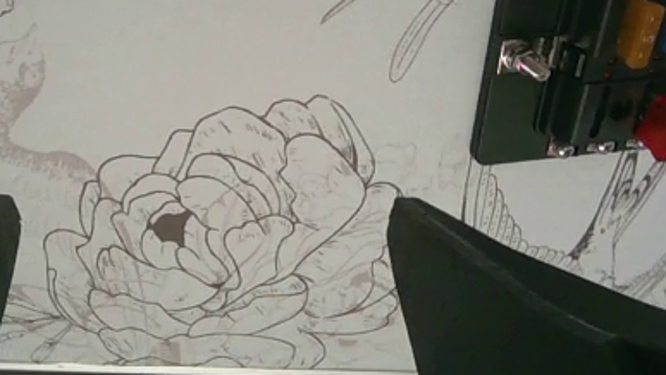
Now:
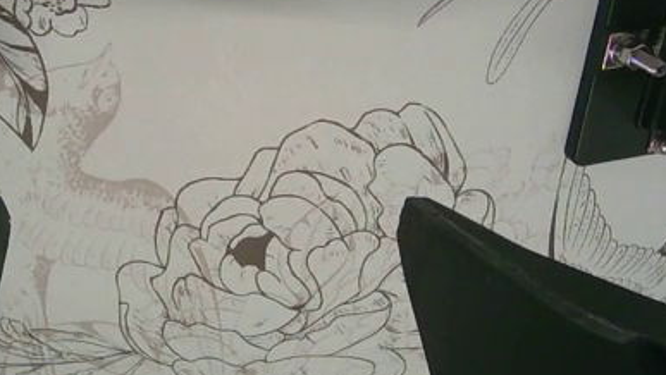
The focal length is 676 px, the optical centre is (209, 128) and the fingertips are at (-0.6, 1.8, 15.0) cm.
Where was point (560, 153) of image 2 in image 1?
[465, 152]
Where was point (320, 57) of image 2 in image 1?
[230, 48]
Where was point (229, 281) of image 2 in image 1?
[151, 255]
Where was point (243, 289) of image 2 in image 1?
[164, 264]
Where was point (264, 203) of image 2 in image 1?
[181, 182]
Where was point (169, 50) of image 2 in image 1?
[88, 34]
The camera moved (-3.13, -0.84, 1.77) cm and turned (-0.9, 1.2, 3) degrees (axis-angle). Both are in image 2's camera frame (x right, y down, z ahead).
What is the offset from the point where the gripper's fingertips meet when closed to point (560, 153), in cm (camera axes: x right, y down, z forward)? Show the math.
Same point in image 1: (465, 152)
Lens distortion: small
With the camera's turn undone = (465, 152) rotated by (0.9, -1.2, -3) degrees = (449, 128)
Shift in x = 449 - 560 = -111 px
Pixels from centre = 449 - 209 = 240 px
Depth = (focal length * move right - pixels from centre * move ahead) / shift = (676 * (-3.13) - 240 * 1.77) / (-111) = (-2115.88 - 424.8) / (-111) = -2540.68 / (-111) = 22.9 cm
Right of the camera = (x - centre x) * depth / focal length = (560 - 209) * 22.9 / 676 = 11.9 cm
Down from the camera = (y - centre y) * depth / focal length = (153 - 128) * 22.9 / 676 = 0.8 cm
Offset = (right, down, depth) - fingertips = (11.9, 0.8, 22.9) - (-0.6, 1.8, 15.0) = (12.5, -1.0, 7.9) cm
Would closing now pinch that exact spot? no
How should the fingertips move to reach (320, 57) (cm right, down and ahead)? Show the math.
Same point in image 1: (230, 48)
Lens distortion: small
With the camera's turn undone = (230, 48) rotated by (0.9, -1.2, -3) degrees = (211, 37)
Shift in x = 211 - 320 = -109 px
Pixels from centre = 211 - 209 = 2 px
Depth = (focal length * move right - pixels from centre * move ahead) / shift = (676 * (-3.13) - 2 * 1.77) / (-109) = (-2115.88 - 3.54) / (-109) = -2119.42 / (-109) = 19.4 cm
Right of the camera = (x - centre x) * depth / focal length = (320 - 209) * 19.4 / 676 = 3.2 cm
Down from the camera = (y - centre y) * depth / focal length = (57 - 128) * 19.4 / 676 = -2.0 cm
Offset = (right, down, depth) - fingertips = (3.2, -2.0, 19.4) - (-0.6, 1.8, 15.0) = (3.8, -3.8, 4.4) cm
Would closing now pinch that exact spot? no
